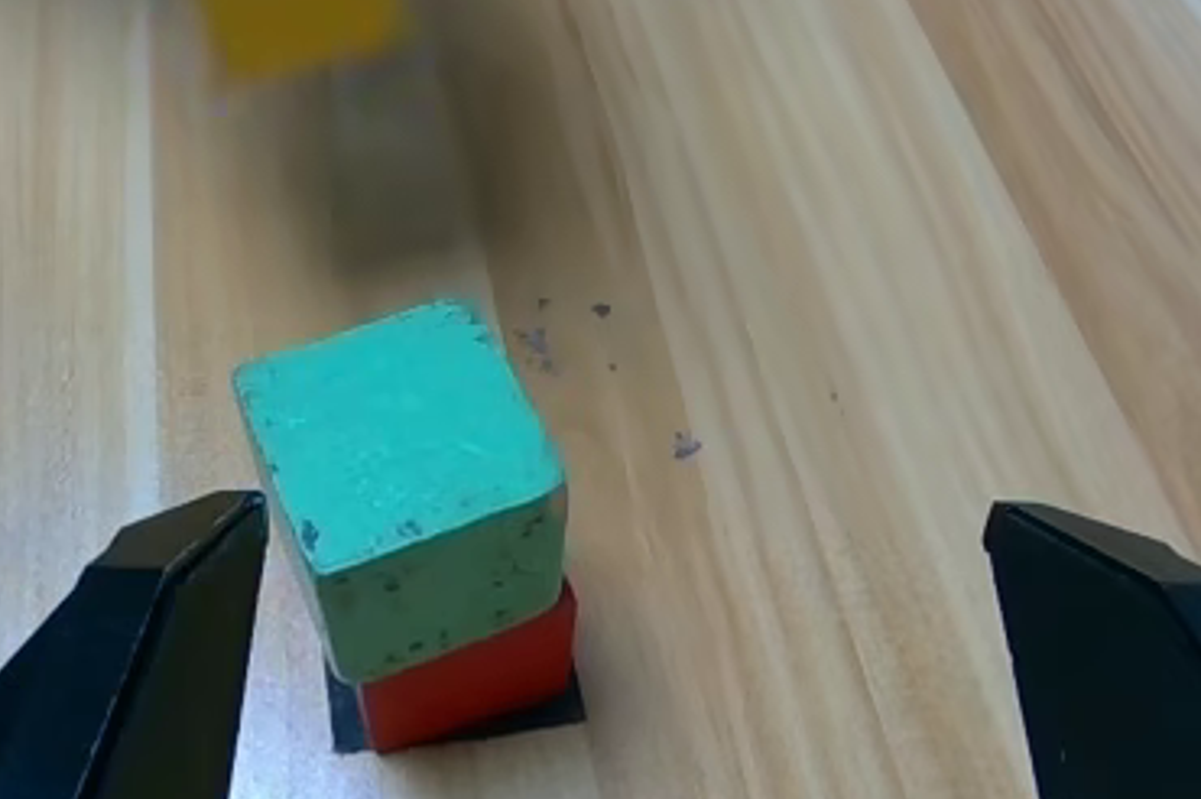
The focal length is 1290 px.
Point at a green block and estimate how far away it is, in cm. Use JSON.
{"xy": [413, 472], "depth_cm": 19.3}
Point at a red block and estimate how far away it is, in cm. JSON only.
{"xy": [520, 667], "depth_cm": 23.6}
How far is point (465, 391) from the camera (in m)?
0.201
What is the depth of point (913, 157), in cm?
33.9
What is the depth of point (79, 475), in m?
0.281
